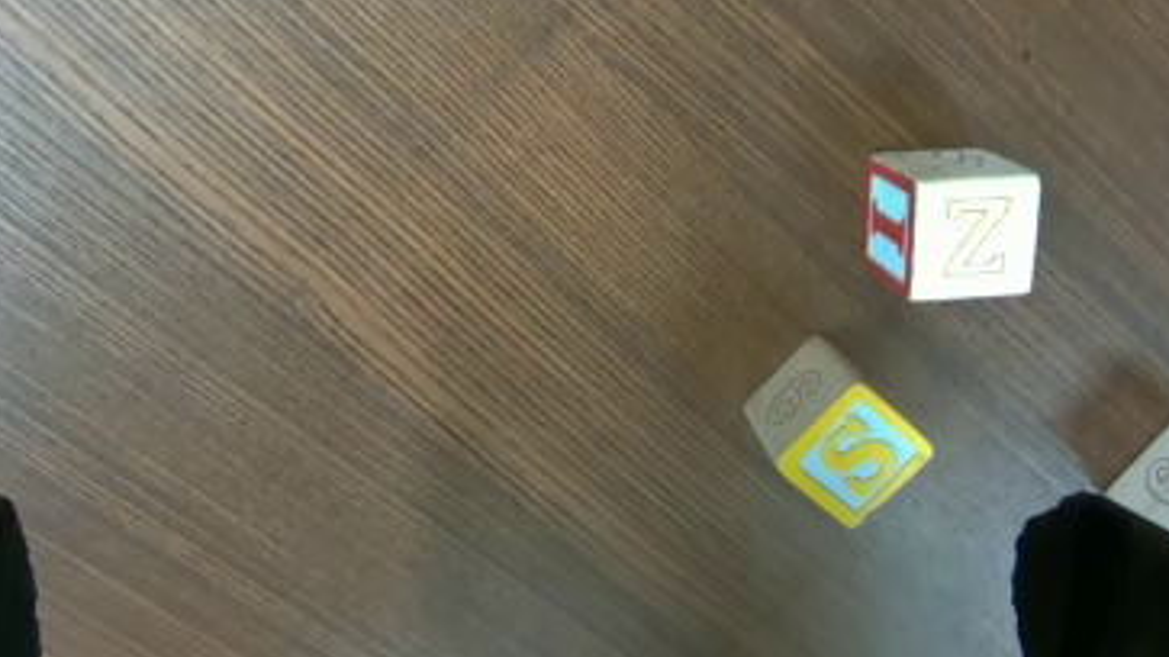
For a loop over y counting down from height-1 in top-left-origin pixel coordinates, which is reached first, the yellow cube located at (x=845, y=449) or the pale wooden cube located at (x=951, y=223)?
the yellow cube
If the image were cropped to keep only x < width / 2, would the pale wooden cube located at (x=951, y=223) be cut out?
yes
